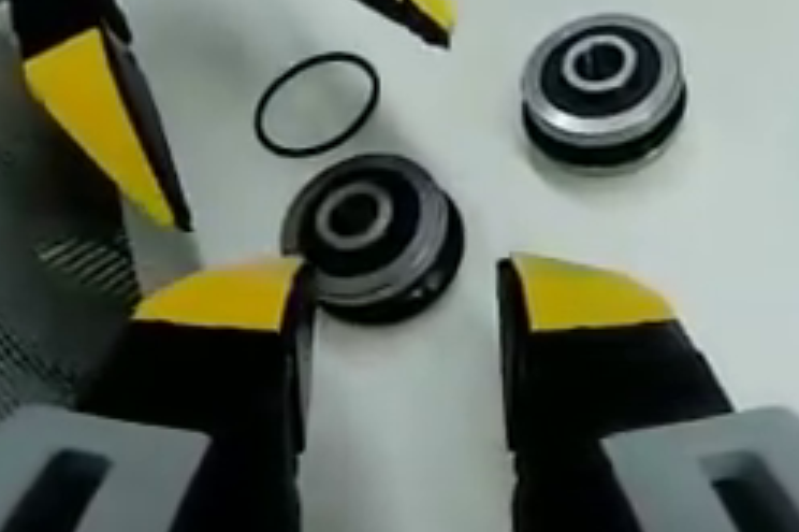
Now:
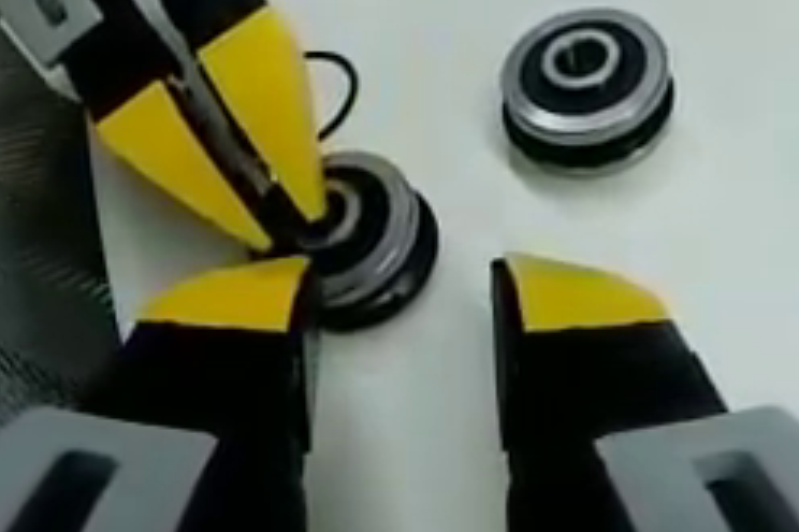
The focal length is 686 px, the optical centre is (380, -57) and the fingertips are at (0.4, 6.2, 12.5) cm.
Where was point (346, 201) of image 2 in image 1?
[377, 201]
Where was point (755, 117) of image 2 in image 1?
[761, 119]
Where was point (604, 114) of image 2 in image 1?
[621, 117]
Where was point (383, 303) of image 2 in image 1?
[414, 299]
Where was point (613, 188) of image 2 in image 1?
[629, 187]
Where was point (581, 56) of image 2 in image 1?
[599, 60]
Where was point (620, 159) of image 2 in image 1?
[635, 159]
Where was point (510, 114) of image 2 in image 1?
[530, 115]
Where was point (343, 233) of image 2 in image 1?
[376, 233]
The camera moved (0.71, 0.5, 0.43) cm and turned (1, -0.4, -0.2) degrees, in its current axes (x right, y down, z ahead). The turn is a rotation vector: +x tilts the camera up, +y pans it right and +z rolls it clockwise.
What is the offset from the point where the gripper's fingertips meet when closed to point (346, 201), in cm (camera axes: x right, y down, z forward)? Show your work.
Same point in image 1: (377, 201)
Lens distortion: small
With the camera's turn undone = (377, 201) rotated by (-1, 0.4, 0.2) degrees = (381, 215)
Parallax in x = 381 - 346 = 35 px
Pixels from centre = 381 - 380 = 1 px
Depth = (focal length * move right - pixels from centre * move ahead) / parallax = (686 * 0.71 - 1 * 0.43) / 35 = (487.06 - 0.43) / 35 = 486.63 / 35 = 13.9 cm
Right of the camera ≈ -0.7 cm
Down from the camera ≈ 5.5 cm
From the fingertips = (right, down, depth) - fingertips = (-0.7, 5.5, 13.9) - (0.4, 6.2, 12.5) = (-1.1, -0.7, 1.4) cm
Between the fingers? maybe
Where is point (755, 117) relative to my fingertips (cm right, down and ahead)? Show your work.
Same point in image 1: (761, 119)
Lens distortion: too large to triangulate
Depth by eye ≈ 14.6 cm
Right of the camera ≈ 9.2 cm
Down from the camera ≈ 4.3 cm
From the fingertips = (right, down, depth) - fingertips = (9.2, 4.3, 14.6) - (0.4, 6.2, 12.5) = (8.8, -1.9, 2.1) cm
Between the fingers? no
